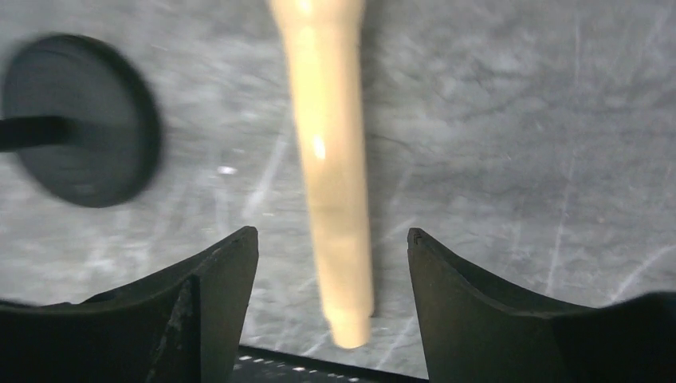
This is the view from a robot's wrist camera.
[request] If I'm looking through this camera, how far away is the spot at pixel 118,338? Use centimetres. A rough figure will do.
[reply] Approximately 6cm.
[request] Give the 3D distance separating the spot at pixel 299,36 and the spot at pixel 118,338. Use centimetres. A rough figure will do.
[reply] Approximately 14cm.
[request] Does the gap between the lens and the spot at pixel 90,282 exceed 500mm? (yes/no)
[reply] No.
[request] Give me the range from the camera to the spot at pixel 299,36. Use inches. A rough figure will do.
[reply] Approximately 6in.
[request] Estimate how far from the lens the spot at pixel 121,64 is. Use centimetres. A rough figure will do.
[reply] Approximately 20cm.
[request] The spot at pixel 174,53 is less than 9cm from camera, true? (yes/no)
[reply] No.
